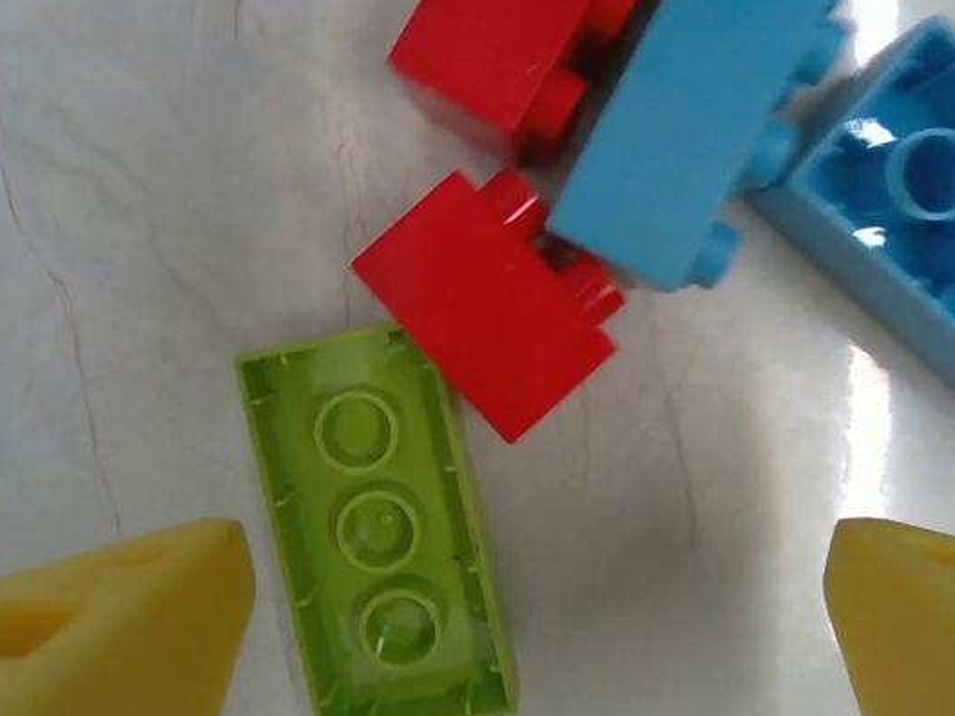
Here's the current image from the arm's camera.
Tell me if the small red brick at (486, 305) is wider than 4 cm. No
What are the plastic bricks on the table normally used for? Building things in play
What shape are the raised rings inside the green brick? They are round, like short hollow tubes.
Pick the farther one: the lime brick at (372, 550) or the small red brick at (486, 305). Farther: the lime brick
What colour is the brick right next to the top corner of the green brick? Red
